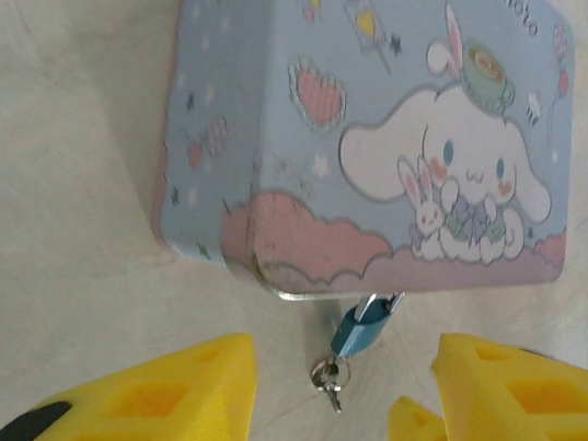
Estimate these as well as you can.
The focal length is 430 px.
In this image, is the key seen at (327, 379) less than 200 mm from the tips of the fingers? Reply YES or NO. YES.
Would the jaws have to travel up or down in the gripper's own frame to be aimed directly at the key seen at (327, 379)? Down.
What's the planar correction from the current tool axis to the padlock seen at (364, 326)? Right by 8 mm, down by 58 mm.
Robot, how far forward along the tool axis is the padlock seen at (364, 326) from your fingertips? 71 mm.
